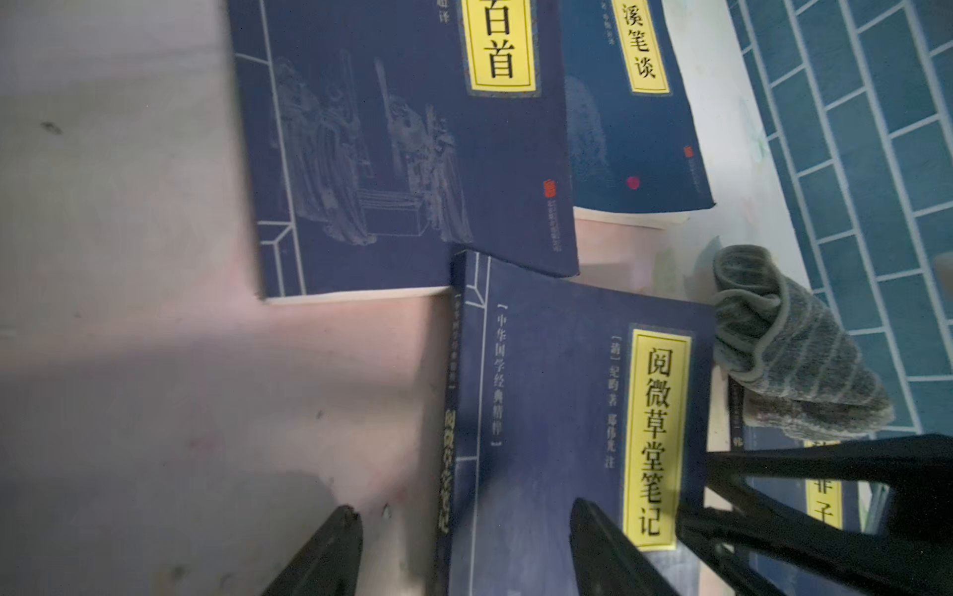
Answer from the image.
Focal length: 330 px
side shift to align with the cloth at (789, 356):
right by 21.0 cm
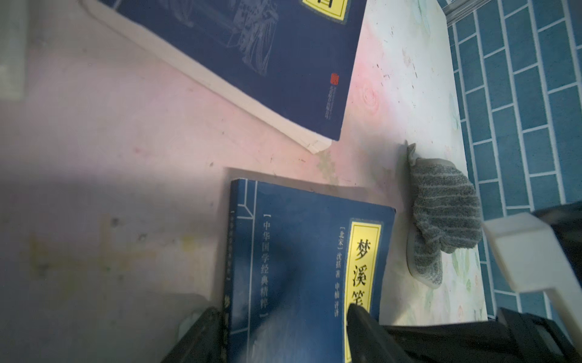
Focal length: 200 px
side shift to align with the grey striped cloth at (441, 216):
right by 17.2 cm
